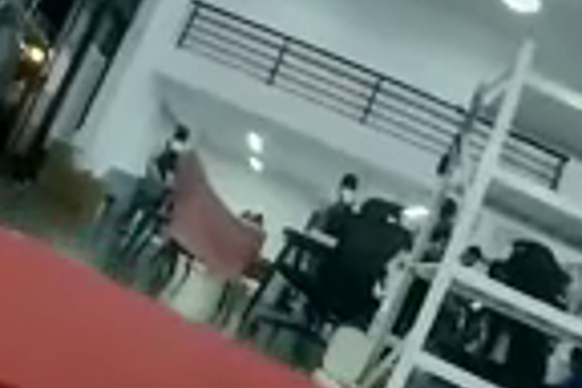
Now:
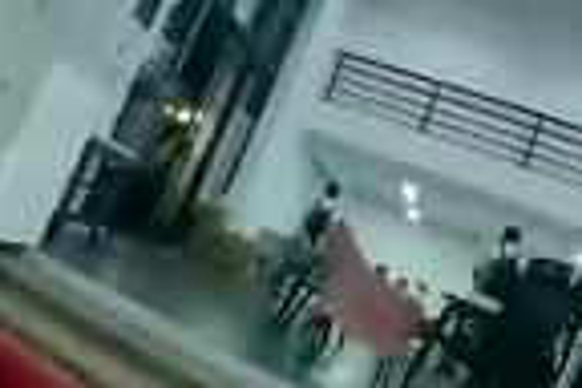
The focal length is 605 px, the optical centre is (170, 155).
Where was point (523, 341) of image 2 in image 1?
[357, 274]
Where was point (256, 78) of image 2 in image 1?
[113, 20]
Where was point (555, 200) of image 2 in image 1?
[391, 155]
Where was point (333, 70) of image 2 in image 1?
[188, 18]
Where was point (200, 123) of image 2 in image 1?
[54, 60]
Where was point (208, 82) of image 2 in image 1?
[65, 18]
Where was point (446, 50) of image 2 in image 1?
[296, 8]
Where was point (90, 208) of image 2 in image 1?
out of view
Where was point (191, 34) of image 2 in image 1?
out of view
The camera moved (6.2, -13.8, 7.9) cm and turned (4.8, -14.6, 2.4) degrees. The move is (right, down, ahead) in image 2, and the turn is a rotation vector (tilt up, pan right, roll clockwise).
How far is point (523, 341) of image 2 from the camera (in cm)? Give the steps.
Match in image 1: (357, 274)
Lens distortion: too large to triangulate
Depth by eye ≈ 341.0 cm
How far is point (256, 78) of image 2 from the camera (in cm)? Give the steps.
Match in image 1: (113, 20)
Lens distortion: small
Without the rotation = (113, 20) rotated by (-4.8, 14.6, -2.4) degrees = (263, 71)
Shift in x = 263 - 256 = 7 px, too small to triangulate
Depth by eye ≈ 608.8 cm
